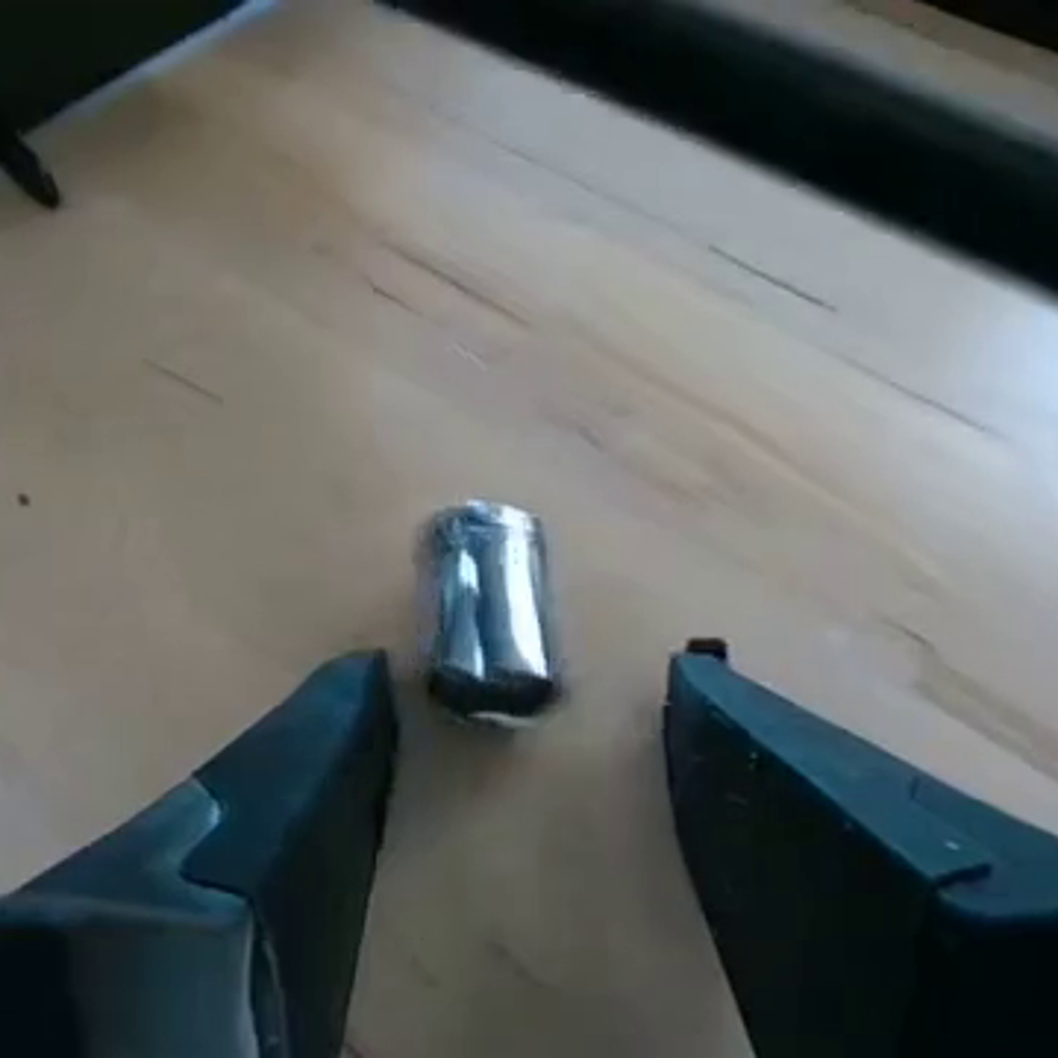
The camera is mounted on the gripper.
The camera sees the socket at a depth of 105 mm.
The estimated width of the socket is 15 mm.
